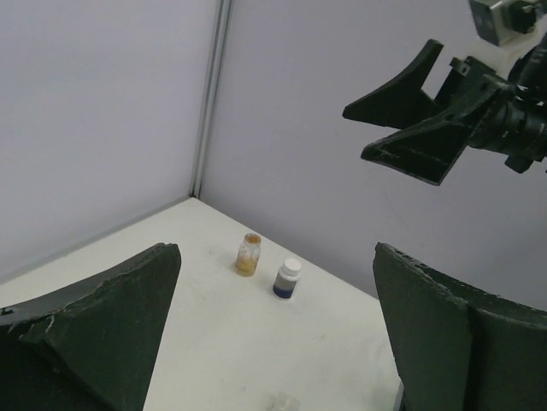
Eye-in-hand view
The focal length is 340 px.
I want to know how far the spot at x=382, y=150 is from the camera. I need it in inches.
12.2

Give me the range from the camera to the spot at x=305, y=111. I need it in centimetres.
82.1

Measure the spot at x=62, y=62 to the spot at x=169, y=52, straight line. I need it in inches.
9.8

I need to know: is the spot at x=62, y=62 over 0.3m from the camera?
yes

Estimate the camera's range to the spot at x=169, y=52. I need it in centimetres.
76.1

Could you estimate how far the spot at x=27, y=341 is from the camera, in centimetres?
6.1

